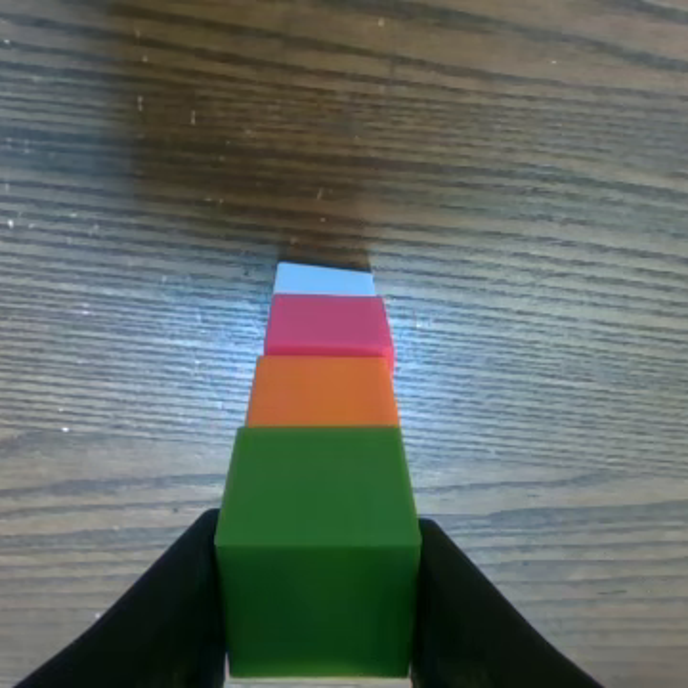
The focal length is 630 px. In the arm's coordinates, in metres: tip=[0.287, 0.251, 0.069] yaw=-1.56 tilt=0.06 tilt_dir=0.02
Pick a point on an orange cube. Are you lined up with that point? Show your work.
Orange cube: pixel (322, 390)
Where the gripper would land: (316, 542)
Gap right in the image: about 0.000 m
Gap up in the image: about 0.019 m
Image right, in the arm's axes = (cos(yaw), sin(yaw)) = (cos(-1.56), sin(-1.56)) = (0.011, -1.000)
Image up, in the arm's axes = (-sin(yaw), cos(yaw)) = (1.000, 0.011)
Move = gap right * image right + gap up * image up = 0.000 * (0.011, -1.000) + 0.019 * (1.000, 0.011) = (0.019, 0.000) m
New position = tip + move = (0.287, 0.251) + (0.019, 0.000) = (0.306, 0.251) m
Length of the move = sqrt(0.019^2 + 0.000^2) = 0.019 m
Lined up (within 0.02 m)? 0.019 < 0.02, so yes
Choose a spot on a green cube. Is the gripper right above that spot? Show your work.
Green cube: pixel (318, 501)
Where the gripper would land: (316, 542)
Gap right in the image: about 0.000 m
Gap up in the image: about 0.017 m
Image right, in the arm's axes = (cos(yaw), sin(yaw)) = (cos(-1.56), sin(-1.56)) = (0.011, -1.000)
Image up, in the arm's axes = (-sin(yaw), cos(yaw)) = (1.000, 0.011)
Move = gap right * image right + gap up * image up = 0.000 * (0.011, -1.000) + 0.017 * (1.000, 0.011) = (0.017, 0.000) m
New position = tip + move = (0.287, 0.251) + (0.017, 0.000) = (0.304, 0.251) m
Length of the move = sqrt(0.017^2 + 0.000^2) = 0.017 m
Lined up (within 0.02 m)? 0.017 < 0.02, so yes
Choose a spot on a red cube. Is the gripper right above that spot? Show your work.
Red cube: pixel (327, 327)
Where the gripper would land: (316, 542)
Gap right in the image: about 0.001 m
Gap up in the image: about 0.021 m
Image right, in the arm's axes = (cos(yaw), sin(yaw)) = (cos(-1.56), sin(-1.56)) = (0.011, -1.000)
Image up, in the arm's axes = (-sin(yaw), cos(yaw)) = (1.000, 0.011)
Move = gap right * image right + gap up * image up = 0.001 * (0.011, -1.000) + 0.021 * (1.000, 0.011) = (0.021, -0.001) m
New position = tip + move = (0.287, 0.251) + (0.021, -0.001) = (0.308, 0.250) m
Length of the move = sqrt(0.021^2 + (-0.001)^2) = 0.021 m
Lined up (within 0.02 m)? 0.021 >= 0.02, so no
